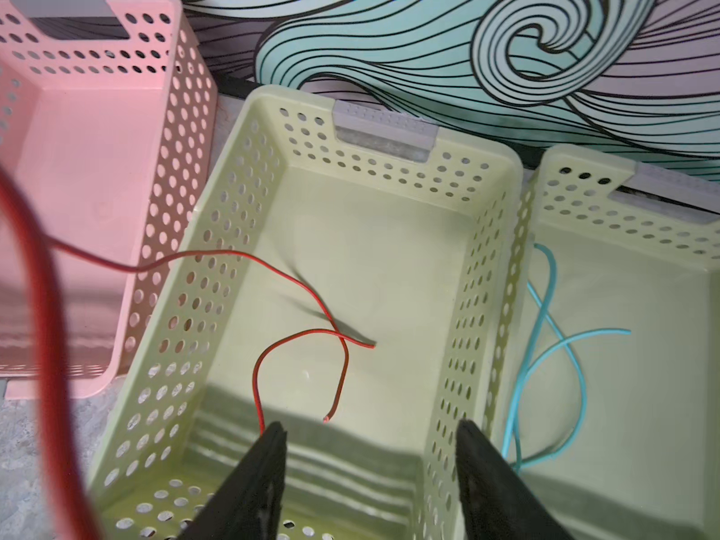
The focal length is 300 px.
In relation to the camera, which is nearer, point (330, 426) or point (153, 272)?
point (153, 272)

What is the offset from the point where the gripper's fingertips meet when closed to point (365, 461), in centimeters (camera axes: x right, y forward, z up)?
(0.2, 14.9, -9.4)

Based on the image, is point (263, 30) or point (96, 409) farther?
point (263, 30)

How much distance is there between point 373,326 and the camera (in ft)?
0.877

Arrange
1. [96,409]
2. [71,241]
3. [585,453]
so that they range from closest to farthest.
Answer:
[585,453] → [96,409] → [71,241]

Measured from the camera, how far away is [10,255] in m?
0.292

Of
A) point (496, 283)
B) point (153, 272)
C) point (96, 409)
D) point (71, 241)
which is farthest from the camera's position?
point (71, 241)

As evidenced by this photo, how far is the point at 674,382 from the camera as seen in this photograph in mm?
249

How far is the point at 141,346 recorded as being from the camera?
19.0cm

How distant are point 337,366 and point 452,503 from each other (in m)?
0.122

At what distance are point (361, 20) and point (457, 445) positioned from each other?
30.6 centimetres

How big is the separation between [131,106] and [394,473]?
0.418 meters

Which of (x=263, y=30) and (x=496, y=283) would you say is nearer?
(x=496, y=283)

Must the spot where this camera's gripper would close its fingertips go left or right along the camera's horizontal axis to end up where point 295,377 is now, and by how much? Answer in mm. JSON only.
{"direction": "left", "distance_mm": 56}

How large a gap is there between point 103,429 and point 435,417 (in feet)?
0.896

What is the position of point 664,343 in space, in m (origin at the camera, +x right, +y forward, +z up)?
(0.266, 0.256, -0.060)

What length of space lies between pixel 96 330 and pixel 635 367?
0.469 meters

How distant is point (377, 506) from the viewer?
0.236 m

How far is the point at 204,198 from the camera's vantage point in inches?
8.28

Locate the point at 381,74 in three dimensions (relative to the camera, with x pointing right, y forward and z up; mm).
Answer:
(22, 303, 185)

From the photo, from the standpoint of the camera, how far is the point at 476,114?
1.027 ft

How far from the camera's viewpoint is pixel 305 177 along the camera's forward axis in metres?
0.300

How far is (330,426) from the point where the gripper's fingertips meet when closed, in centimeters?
17.3

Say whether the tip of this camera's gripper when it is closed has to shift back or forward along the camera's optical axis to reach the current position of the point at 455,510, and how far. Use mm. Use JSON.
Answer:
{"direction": "forward", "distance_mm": 77}

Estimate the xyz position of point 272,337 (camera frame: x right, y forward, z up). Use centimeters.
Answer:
(-7.6, 26.8, -5.5)

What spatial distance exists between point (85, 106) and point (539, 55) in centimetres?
44.5

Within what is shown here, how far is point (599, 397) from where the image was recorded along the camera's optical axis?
0.814 ft
